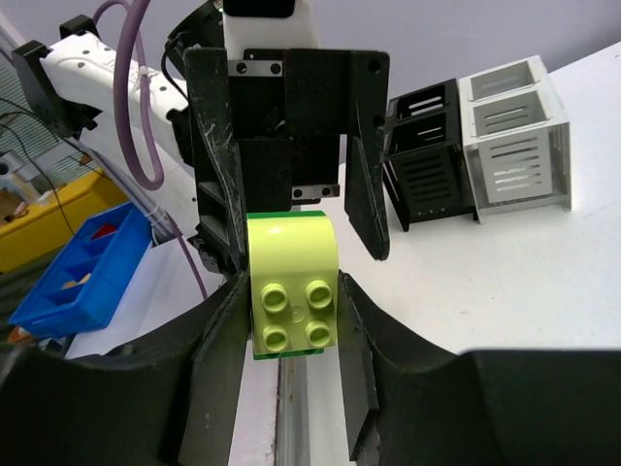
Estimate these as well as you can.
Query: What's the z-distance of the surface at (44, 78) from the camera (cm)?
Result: 40.3 cm
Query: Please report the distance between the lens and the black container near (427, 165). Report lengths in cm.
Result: 49.6 cm
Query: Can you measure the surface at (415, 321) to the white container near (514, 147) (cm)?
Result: 23.6 cm
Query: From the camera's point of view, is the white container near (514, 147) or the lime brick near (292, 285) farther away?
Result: the white container
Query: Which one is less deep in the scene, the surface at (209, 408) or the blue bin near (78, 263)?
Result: the surface at (209, 408)
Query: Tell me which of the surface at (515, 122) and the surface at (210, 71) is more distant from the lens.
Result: the surface at (515, 122)
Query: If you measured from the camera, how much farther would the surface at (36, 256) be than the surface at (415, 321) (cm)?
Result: 301.9 cm
